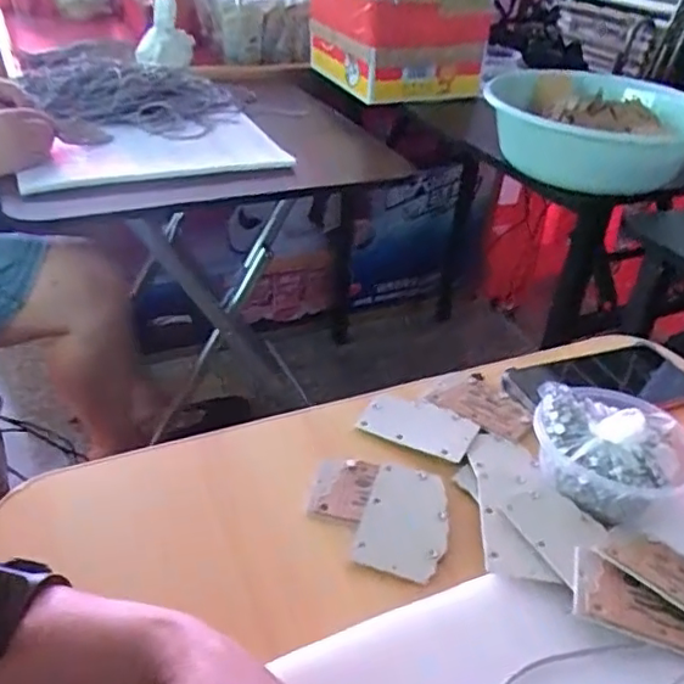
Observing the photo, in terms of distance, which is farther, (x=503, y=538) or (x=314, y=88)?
(x=314, y=88)

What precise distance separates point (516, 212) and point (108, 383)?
122.2cm

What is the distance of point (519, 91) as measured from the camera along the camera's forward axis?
1009mm

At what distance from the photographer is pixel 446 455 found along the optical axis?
50.2cm

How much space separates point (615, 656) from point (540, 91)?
837 millimetres

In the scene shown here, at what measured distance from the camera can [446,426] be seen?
1.733 ft

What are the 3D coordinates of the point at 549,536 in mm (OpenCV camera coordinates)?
(131, 122, 428)

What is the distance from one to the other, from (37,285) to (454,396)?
683mm

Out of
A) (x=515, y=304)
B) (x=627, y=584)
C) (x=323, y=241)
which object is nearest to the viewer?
(x=627, y=584)

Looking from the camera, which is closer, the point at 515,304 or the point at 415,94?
the point at 415,94

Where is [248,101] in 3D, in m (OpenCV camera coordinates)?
(-0.174, -0.449, 1.269)

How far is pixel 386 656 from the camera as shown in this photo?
1.174ft

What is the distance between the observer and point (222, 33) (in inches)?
70.33

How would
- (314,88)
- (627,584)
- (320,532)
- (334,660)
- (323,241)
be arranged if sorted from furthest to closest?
1. (323,241)
2. (314,88)
3. (320,532)
4. (627,584)
5. (334,660)

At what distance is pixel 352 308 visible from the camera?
6.439ft

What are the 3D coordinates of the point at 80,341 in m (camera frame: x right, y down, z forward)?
(-0.399, -0.001, 1.038)

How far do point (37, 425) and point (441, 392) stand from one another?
771 millimetres

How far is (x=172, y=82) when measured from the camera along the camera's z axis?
122.6cm

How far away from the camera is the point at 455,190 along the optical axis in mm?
1800

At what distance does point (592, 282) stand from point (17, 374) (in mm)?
906

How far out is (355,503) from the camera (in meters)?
0.461

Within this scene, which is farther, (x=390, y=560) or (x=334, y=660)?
(x=390, y=560)

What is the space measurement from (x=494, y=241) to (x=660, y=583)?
1597mm
